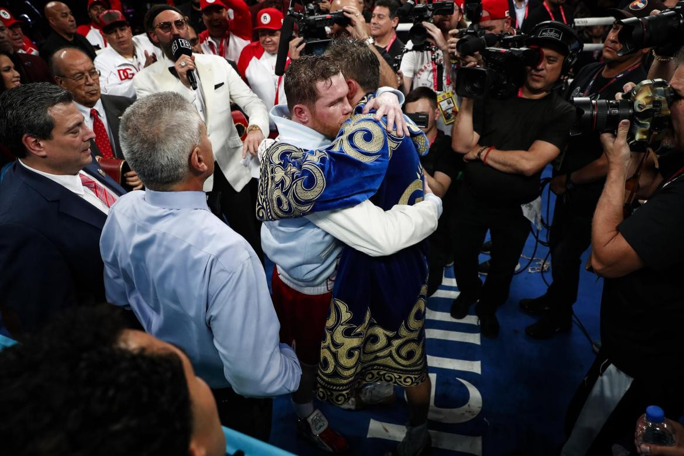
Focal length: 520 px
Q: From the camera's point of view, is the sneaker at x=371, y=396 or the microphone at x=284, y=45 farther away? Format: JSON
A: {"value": "microphone"}
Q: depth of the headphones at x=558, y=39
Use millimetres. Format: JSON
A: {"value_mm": 1840}
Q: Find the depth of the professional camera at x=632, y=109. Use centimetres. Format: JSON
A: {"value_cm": 139.5}
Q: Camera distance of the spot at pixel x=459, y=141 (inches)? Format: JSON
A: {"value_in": 80.0}
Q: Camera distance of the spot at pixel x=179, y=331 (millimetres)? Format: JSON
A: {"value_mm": 1276}
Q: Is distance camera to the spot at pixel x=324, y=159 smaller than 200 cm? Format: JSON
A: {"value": true}
